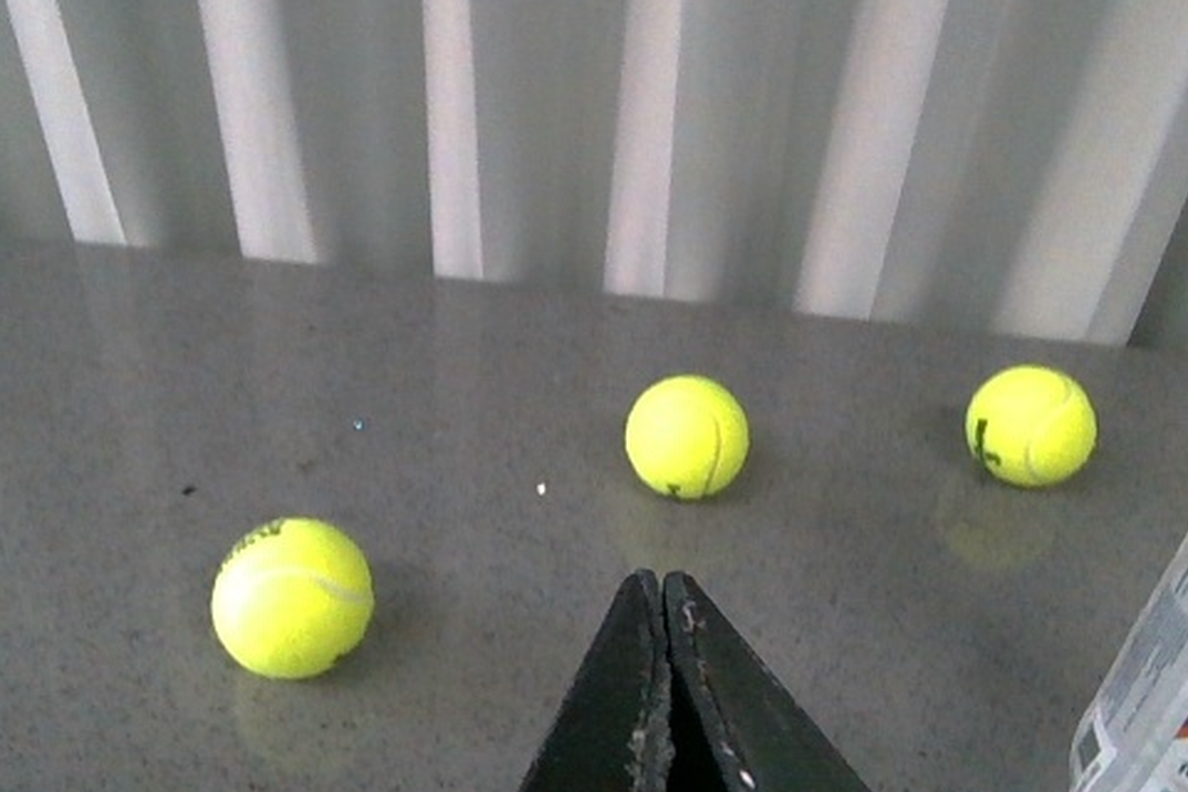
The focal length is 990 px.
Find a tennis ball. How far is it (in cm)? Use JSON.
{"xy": [293, 590], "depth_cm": 40.5}
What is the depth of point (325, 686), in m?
0.428
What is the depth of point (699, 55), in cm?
64.4
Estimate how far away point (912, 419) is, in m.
0.638
